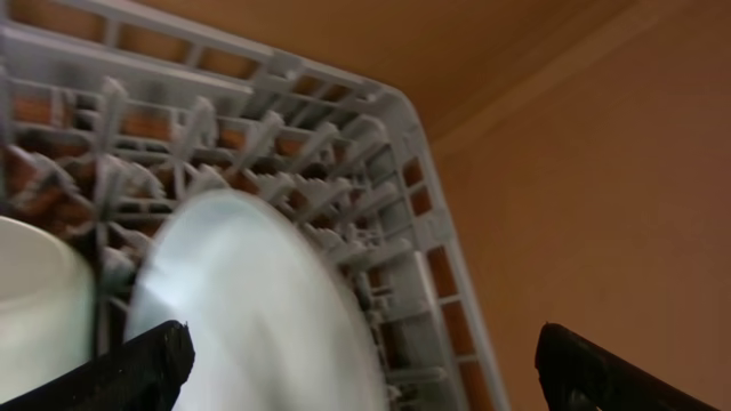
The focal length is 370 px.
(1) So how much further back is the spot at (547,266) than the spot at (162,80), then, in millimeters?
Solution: 106 millimetres
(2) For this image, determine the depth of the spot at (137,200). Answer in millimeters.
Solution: 258 millimetres
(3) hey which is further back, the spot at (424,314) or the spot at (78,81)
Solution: the spot at (424,314)
